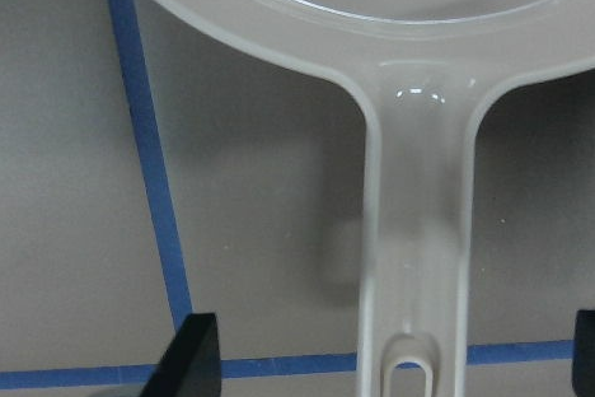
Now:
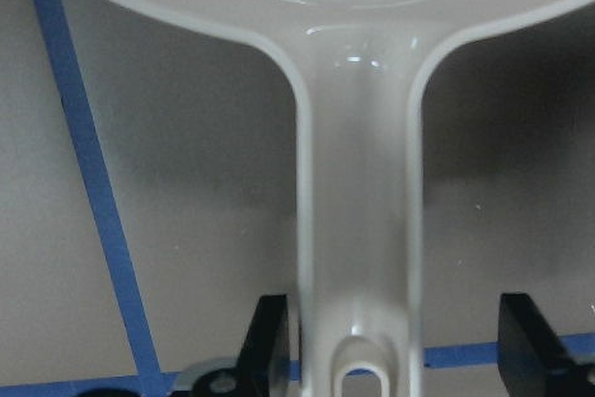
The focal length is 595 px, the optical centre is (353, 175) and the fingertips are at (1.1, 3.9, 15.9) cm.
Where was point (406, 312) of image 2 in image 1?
[453, 316]
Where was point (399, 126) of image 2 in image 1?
[456, 155]
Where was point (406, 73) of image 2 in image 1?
[464, 107]
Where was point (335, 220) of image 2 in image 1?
[390, 232]
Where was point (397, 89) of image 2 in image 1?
[455, 121]
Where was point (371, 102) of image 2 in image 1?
[431, 131]
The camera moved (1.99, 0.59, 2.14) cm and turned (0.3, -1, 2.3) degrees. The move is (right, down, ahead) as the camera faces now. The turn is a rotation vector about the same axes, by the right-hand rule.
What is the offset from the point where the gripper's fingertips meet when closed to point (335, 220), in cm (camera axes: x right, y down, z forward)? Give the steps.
Match in image 1: (390, 232)
Lens distortion: small
Corrected for the turn = (390, 232) rotated by (-0.3, 1, -2.3) degrees = (403, 233)
Parallax in x = 403 − 335 = 68 px
Pixels from centre = 403 − 353 = 50 px
Depth = (focal length × move right − pixels from centre × move ahead) / parallax = (595 × 1.99 − 50 × 2.14) / 68 = (1184.05 − 107) / 68 = 1077.05 / 68 = 15.8 cm
Right of the camera = (x − centre x) × depth / focal length = (335 − 353) × 15.8 / 595 = -0.5 cm
Down from the camera = (y − centre y) × depth / focal length = (220 − 175) × 15.8 / 595 = 1.2 cm
Offset = (right, down, depth) − fingertips = (-0.5, 1.2, 15.8) − (1.1, 3.9, 15.9) = (-1.6, -2.7, -0.1) cm
Is that point where the fingertips would close? no
